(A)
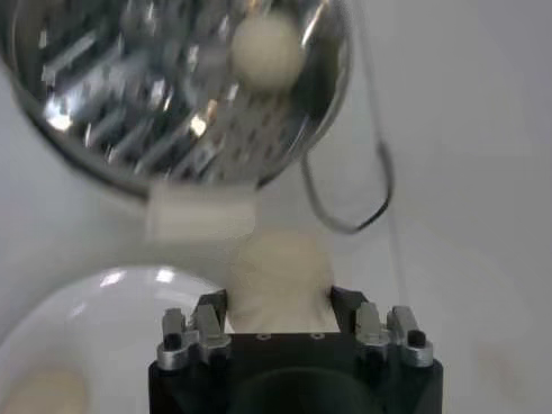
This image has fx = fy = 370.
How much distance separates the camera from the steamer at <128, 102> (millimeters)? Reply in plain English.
The camera is 333 mm from the steamer at <128, 102>.
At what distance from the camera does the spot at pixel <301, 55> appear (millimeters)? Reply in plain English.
369 mm, roughly.
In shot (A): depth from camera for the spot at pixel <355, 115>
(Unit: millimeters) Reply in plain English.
Around 602 mm.
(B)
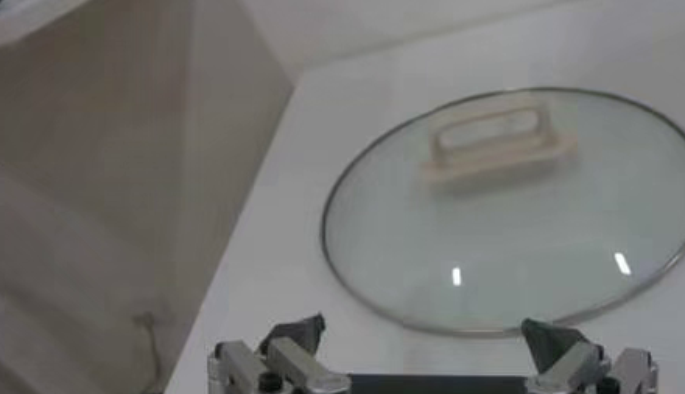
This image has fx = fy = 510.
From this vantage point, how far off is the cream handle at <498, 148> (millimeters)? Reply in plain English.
The depth is 362 mm.
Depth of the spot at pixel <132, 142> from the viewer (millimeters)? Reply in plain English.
Depth: 841 mm.
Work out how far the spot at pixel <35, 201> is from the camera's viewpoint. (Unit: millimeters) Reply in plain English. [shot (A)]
It's roughly 418 mm from the lens.
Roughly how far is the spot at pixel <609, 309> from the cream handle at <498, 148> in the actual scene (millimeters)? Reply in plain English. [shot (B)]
They're about 140 mm apart.
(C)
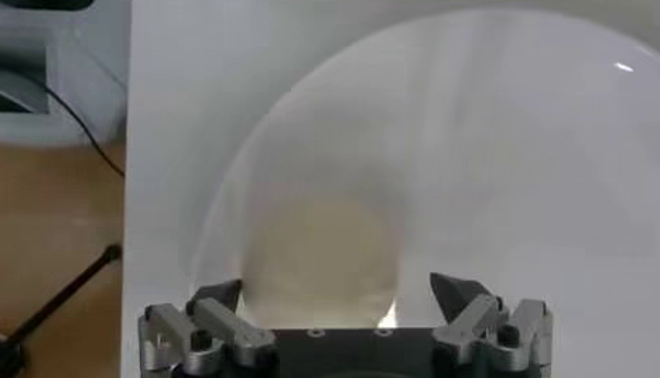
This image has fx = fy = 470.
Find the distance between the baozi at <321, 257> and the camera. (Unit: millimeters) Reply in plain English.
Around 248 mm.
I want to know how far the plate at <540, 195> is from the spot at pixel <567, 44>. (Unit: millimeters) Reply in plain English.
Approximately 78 mm.
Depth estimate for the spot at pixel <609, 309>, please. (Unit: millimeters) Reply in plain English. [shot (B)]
266 mm from the camera.
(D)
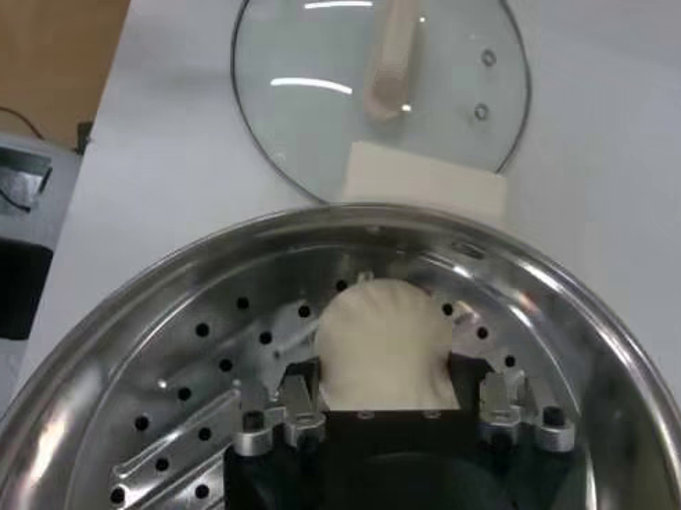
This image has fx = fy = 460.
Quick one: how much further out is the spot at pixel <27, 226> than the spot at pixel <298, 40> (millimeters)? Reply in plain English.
The spot at pixel <27, 226> sits 437 mm further back.
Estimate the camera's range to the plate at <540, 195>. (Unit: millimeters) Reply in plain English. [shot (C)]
It's 253 mm away.
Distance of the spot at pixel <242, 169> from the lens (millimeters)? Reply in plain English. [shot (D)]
Around 402 mm.
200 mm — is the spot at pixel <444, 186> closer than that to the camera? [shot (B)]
Nope
